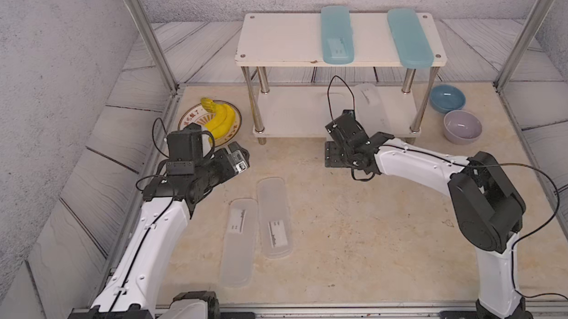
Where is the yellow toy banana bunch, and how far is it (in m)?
(221, 120), 1.065 m
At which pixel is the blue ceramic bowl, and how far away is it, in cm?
(445, 98), 116.9 cm
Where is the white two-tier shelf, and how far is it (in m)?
(291, 92), 1.127 m
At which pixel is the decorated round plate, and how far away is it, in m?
(195, 114), 1.145 m
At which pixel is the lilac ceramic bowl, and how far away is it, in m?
(460, 127), 1.081 m
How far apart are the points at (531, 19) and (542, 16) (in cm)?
2.8
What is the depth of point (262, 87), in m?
1.11
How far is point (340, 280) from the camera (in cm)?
82.0
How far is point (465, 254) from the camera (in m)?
0.86
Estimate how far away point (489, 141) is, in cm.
108.1
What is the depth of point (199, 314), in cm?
61.7
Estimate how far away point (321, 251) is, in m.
0.86
